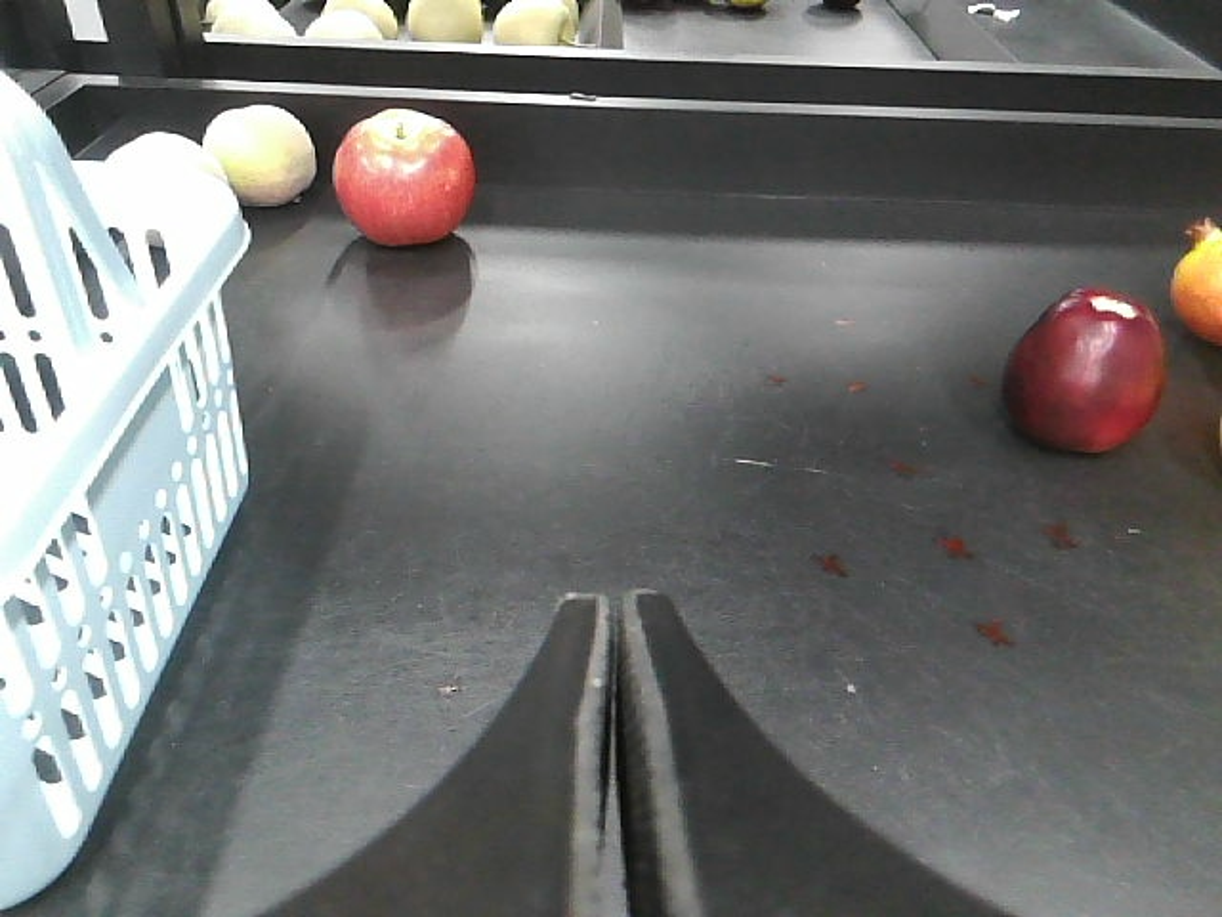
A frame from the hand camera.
Question: Would the claim 'the bright red apple at (405, 167) sits to the left of the dark red apple at (1083, 381) from the camera's view' be accurate? Return JSON.
Answer: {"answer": "yes"}

Question: In a left-right mirrored copy of this photo, which side shows the bright red apple at (405, 167), right or left? Return JSON.
Answer: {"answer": "right"}

Question: To set a sponge in the opposite half of the image from the dark red apple at (1083, 381), should the robot put it in the left or right half? Return JSON.
Answer: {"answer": "left"}

Question: If the camera were level and pointing due south, would the basket at (121, 425) be toward the west or east? Return JSON.
Answer: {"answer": "east"}

